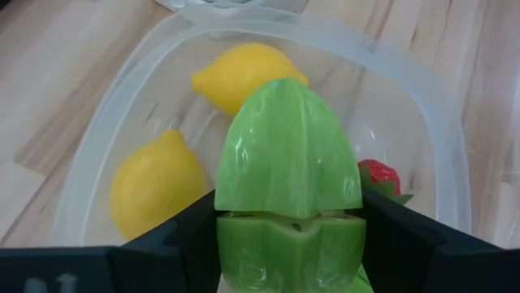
Quick check: fingertips to the translucent whitish tupperware seen at <387, 97>, along the approach axis, how far?
94mm
How far laterally do the gripper fingers have to travel to be aligned with the translucent whitish tupperware seen at <387, 97>?
79mm right
Where does the translucent whitish tupperware seen at <387, 97> lie vertically with respect to the gripper's line of approach, according to the wrist camera?
26mm up
